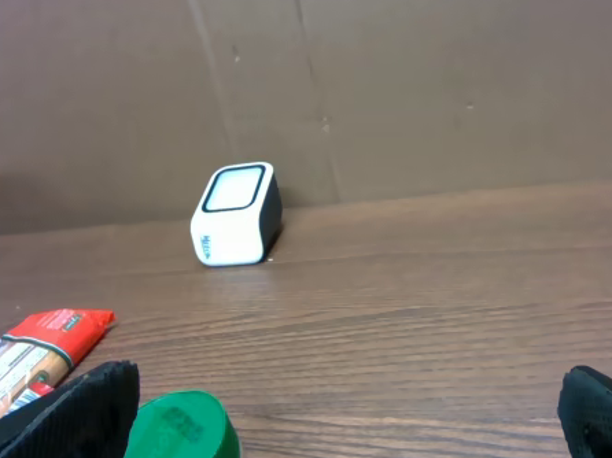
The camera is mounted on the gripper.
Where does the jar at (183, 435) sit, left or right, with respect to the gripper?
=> left
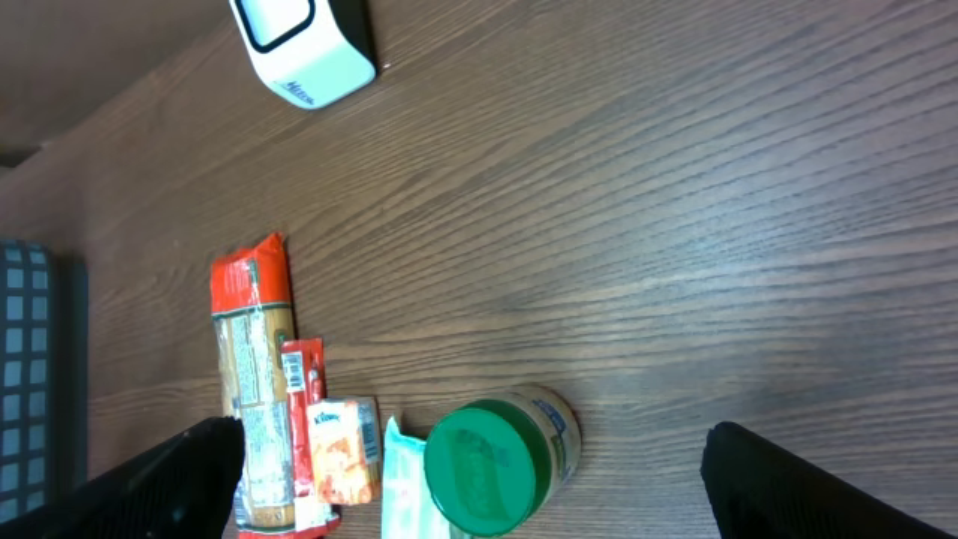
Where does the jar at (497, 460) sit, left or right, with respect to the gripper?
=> right
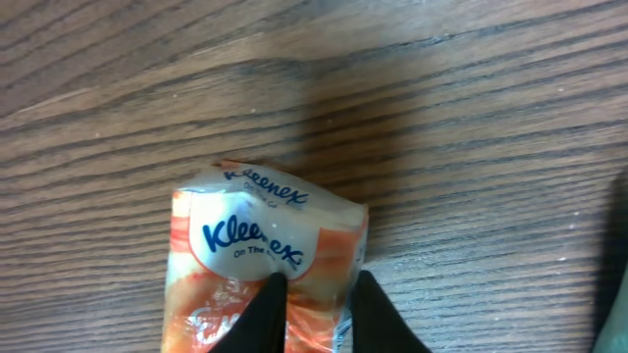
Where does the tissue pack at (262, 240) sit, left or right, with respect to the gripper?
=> left
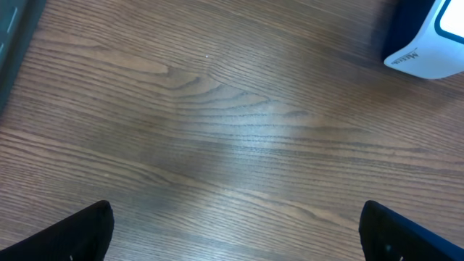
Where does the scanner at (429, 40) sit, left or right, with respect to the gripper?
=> right
